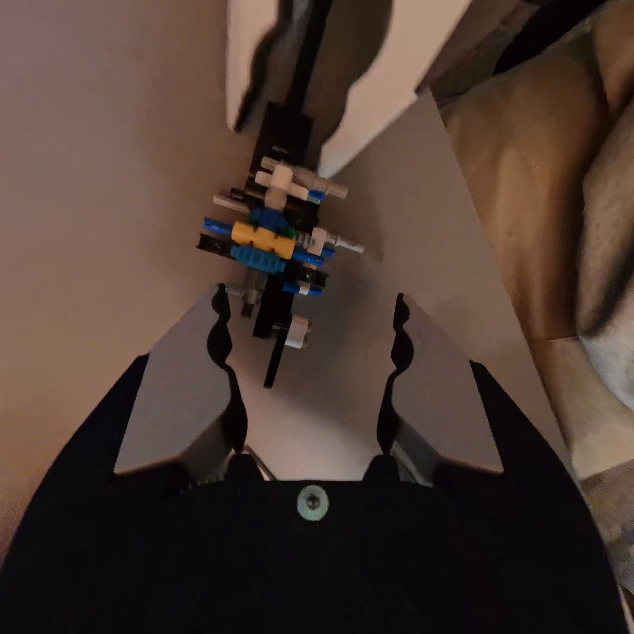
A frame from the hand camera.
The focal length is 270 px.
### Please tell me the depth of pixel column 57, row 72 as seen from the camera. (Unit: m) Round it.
0.13 meters

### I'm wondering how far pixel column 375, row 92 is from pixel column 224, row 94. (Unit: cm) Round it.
8 centimeters

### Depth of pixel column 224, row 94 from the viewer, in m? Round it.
0.14 meters

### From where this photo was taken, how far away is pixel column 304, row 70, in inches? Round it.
6 inches

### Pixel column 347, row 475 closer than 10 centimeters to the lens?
Nope

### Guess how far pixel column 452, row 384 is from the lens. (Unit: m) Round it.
0.08 meters

